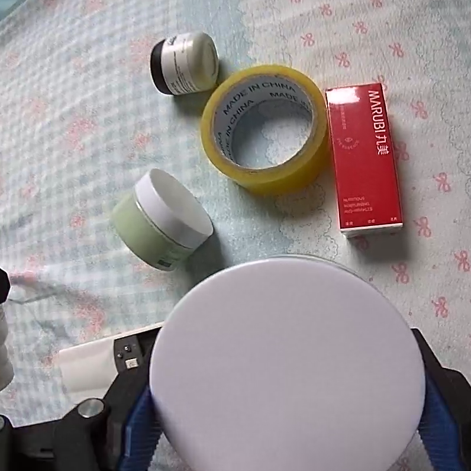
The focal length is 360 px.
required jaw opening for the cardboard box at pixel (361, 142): 4.2 cm
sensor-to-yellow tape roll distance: 26.0 cm
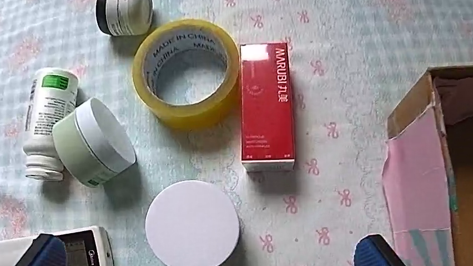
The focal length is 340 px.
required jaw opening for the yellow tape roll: 9.2 cm
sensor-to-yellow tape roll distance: 29.9 cm
